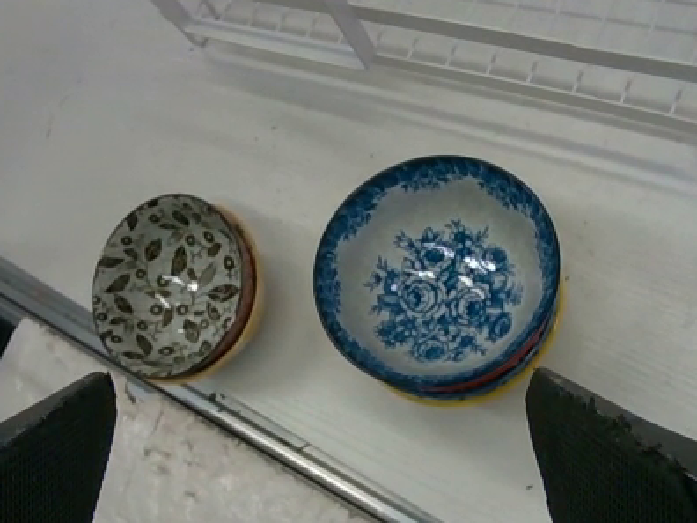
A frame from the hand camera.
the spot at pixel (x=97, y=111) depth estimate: 59.0 centimetres
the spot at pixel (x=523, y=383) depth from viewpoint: 39.4 centimetres
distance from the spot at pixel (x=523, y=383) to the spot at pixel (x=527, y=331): 9.0 centimetres
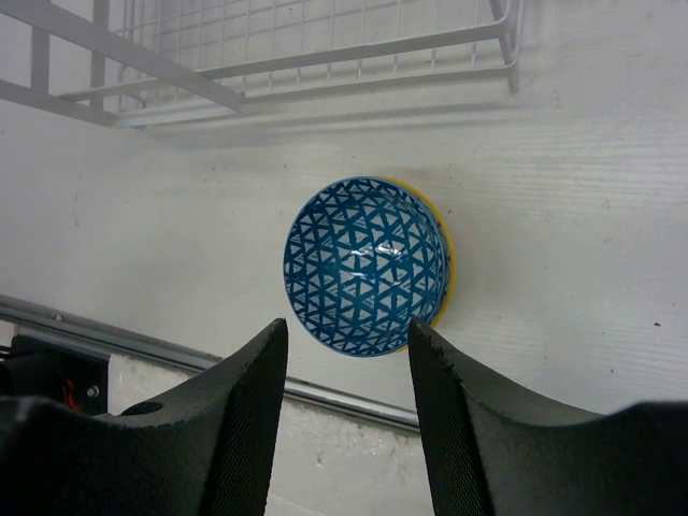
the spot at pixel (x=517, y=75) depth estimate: 29.4 centimetres
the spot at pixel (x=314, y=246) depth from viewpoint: 31.3 centimetres
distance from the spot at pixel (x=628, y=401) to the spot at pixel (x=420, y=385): 22.5 centimetres
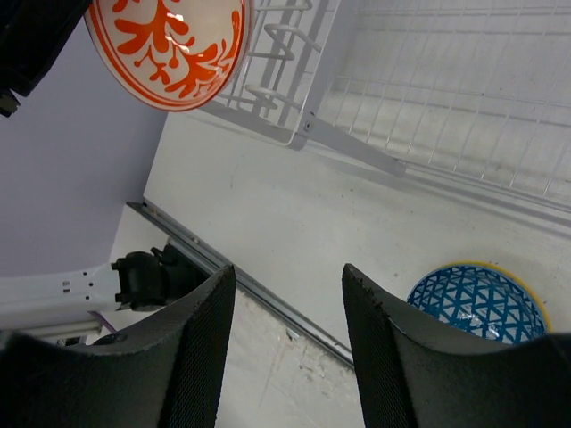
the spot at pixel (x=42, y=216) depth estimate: 68.6 centimetres
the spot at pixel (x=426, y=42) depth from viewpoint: 41.9 centimetres
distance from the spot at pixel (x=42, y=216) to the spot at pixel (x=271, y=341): 52.9 centimetres
